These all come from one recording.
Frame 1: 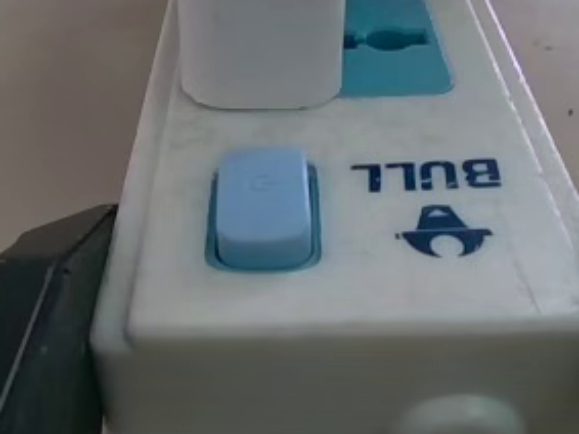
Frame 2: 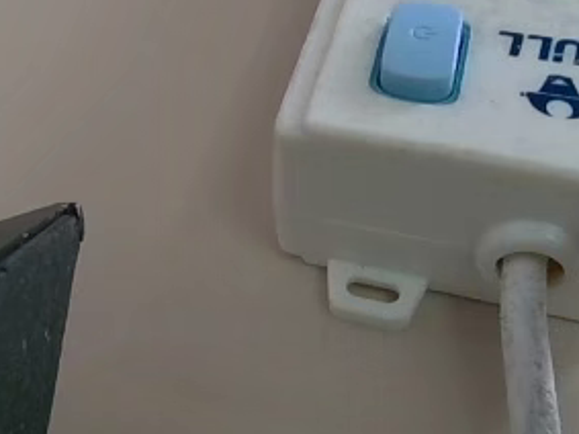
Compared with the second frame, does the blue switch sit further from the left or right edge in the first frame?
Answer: right
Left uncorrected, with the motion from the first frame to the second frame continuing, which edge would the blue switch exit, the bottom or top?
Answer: top
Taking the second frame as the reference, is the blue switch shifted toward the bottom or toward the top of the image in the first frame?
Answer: toward the bottom
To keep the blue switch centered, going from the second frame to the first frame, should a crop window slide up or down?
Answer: down
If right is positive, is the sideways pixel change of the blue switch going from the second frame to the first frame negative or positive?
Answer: negative
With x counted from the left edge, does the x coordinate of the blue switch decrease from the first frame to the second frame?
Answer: no
